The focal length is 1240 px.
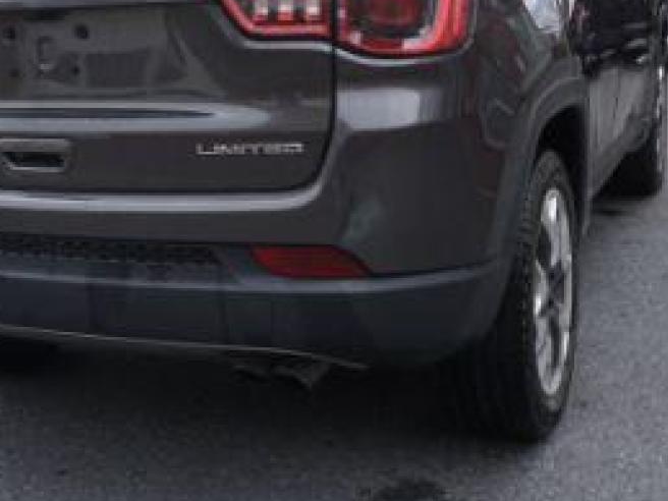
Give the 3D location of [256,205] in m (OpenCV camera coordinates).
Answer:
(-0.17, -0.10, 2.78)

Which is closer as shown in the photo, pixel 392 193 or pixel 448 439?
pixel 392 193

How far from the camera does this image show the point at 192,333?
2889 millimetres

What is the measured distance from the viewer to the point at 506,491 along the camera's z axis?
3.28 meters

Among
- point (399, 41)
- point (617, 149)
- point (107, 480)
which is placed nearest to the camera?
point (399, 41)

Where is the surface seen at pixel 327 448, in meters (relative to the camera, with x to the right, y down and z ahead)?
(-0.02, 0.55, 3.56)

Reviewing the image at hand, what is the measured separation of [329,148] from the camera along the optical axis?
2.74m

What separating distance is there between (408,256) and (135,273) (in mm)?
636

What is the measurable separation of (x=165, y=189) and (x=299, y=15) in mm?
508

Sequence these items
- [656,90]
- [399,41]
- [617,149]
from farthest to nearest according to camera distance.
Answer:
[656,90] → [617,149] → [399,41]

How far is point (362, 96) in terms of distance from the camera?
272 centimetres

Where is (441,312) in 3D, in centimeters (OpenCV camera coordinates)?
(24, 14, 287)

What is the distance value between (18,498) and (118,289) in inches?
30.7

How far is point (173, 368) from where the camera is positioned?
420 centimetres

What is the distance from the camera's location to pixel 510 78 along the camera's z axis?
304cm

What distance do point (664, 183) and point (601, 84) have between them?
8.38ft

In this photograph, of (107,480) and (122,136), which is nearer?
(122,136)

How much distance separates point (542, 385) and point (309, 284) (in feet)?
3.09

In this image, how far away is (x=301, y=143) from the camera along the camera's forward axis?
2.74m

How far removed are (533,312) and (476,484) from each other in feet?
1.55

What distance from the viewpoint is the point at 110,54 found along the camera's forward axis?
2.87 meters

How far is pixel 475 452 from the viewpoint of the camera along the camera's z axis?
349 cm
